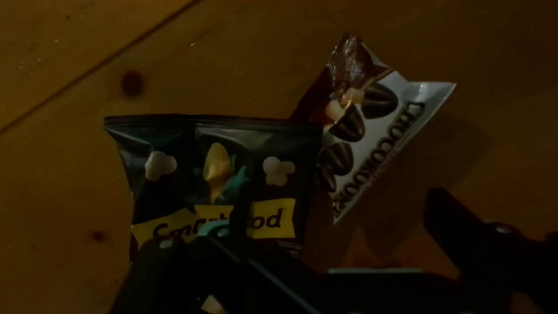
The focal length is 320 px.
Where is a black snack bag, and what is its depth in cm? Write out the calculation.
Location: (194, 156)
Opposite edges: (129, 187), (311, 184)
Apparent size = √((311 - 129)² + (187 - 184)²) = 182 px
Real size ≈ 10.7 cm
Depth = focal length × real size / apparent size = 320 × 10.7 / 182 = 18.8 cm
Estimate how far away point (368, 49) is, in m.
0.19
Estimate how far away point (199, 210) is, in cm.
19.8
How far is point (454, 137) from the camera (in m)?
0.21
